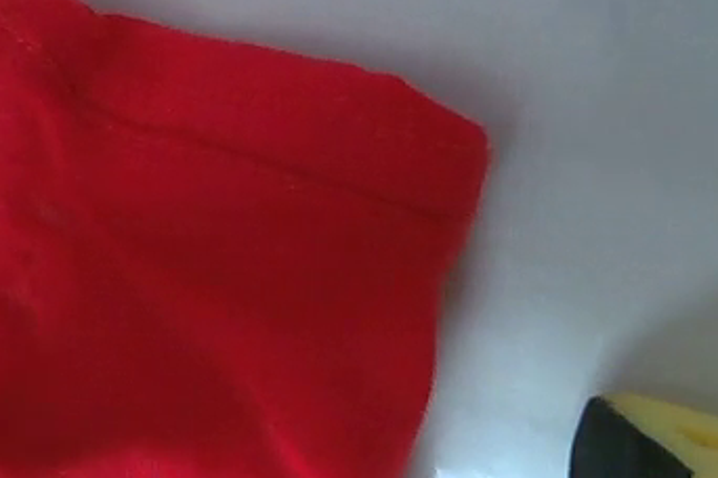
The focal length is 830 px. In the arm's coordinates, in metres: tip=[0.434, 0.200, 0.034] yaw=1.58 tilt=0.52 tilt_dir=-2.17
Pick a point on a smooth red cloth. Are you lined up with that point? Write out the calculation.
Smooth red cloth: pixel (164, 248)
Where the gripper would land: (270, 426)
Offset right in the image ≈ -0.015 m
Offset up in the image ≈ 0.019 m
Image right, in the arm's axes = (cos(yaw), sin(yaw)) = (cos(1.58), sin(1.58)) = (-0.009, 1.000)
Image up, in the arm's axes = (-sin(yaw), cos(yaw)) = (-1.000, -0.009)
Move = offset right × image right + offset up × image up = -0.015 × (-0.009, 1.000) + 0.019 × (-1.000, -0.009) = (-0.019, -0.015) m
Goal = tip + move = (0.434, 0.200) + (-0.019, -0.015) = (0.415, 0.185) m
Length of the move = √((-0.019)² + (-0.015)²) = 0.024 m
Lined up (within 0.02 m)? 0.024 ≥ 0.02, so no
